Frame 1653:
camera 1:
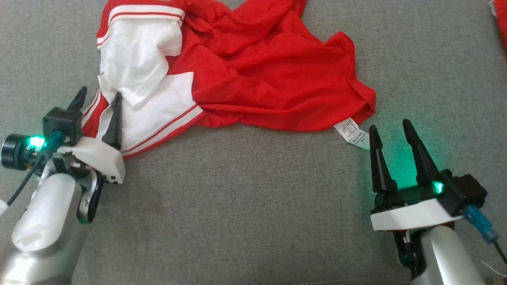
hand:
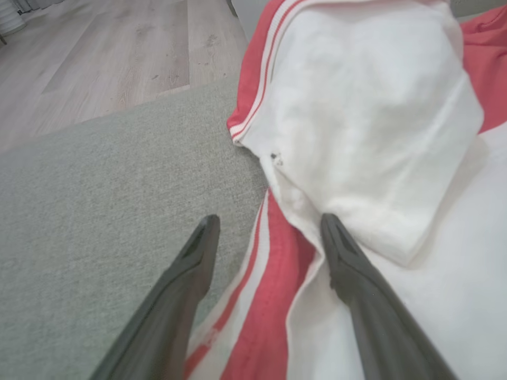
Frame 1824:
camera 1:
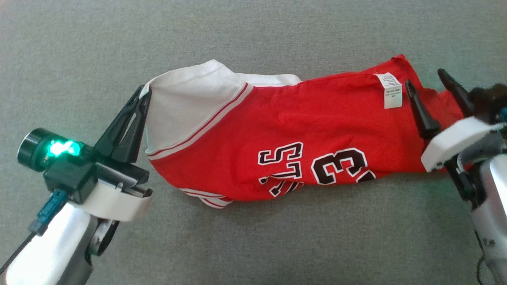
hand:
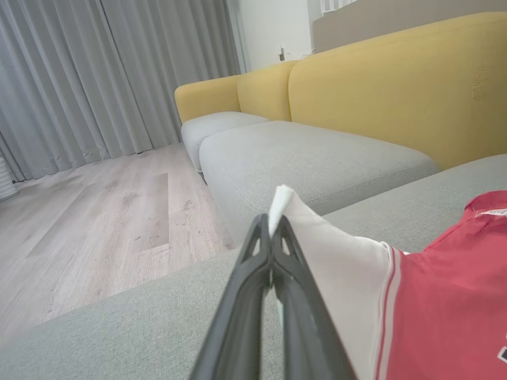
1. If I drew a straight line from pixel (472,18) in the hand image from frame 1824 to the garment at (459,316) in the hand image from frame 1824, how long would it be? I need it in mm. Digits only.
807
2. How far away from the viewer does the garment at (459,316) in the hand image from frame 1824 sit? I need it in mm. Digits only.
168
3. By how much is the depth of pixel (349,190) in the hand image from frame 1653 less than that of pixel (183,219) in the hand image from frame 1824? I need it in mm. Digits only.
1253
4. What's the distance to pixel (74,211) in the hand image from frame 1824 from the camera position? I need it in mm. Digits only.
1785
